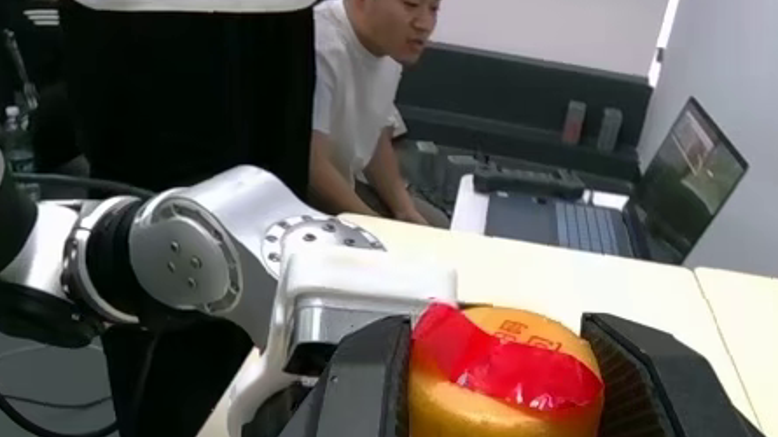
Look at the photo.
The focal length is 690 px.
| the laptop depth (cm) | 93.1 |
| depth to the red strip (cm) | 8.6 |
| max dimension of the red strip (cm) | 2.6 |
